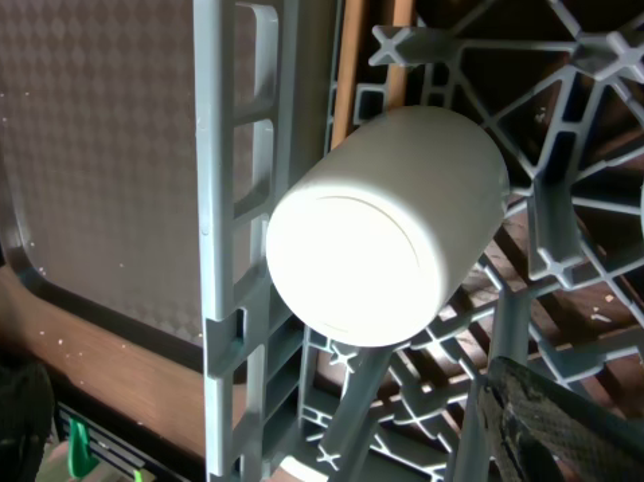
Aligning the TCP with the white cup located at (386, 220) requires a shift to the right.
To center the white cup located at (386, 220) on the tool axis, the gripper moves 0.03 meters right and 0.03 meters up.
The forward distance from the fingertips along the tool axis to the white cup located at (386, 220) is 0.04 meters.
